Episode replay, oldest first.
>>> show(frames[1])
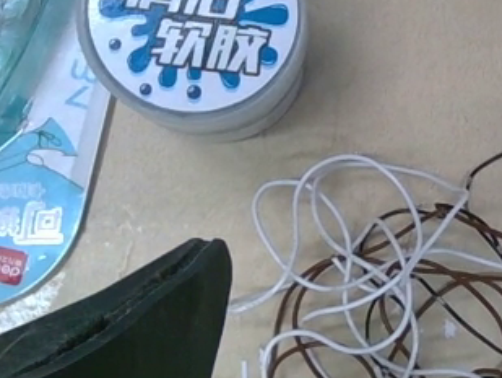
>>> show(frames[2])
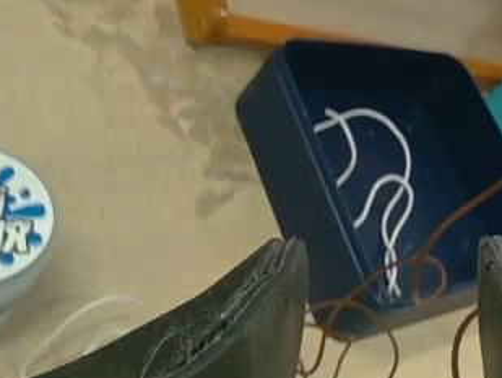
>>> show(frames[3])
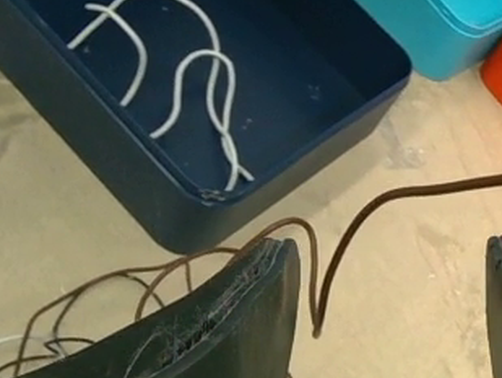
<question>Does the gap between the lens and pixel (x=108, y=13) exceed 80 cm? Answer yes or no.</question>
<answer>No.</answer>
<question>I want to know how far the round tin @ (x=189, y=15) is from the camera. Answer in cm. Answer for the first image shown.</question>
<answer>20.6</answer>
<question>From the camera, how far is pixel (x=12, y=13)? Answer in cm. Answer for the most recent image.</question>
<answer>36.9</answer>
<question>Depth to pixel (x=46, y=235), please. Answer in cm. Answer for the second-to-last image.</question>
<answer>29.7</answer>
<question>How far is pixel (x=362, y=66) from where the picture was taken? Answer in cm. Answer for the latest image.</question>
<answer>46.7</answer>
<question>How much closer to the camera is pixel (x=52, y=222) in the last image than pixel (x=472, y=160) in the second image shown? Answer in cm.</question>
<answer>15.8</answer>
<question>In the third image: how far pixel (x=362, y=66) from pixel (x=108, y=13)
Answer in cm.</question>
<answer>16.2</answer>
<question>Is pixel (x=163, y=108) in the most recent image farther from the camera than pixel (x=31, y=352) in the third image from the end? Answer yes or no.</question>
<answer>Yes.</answer>
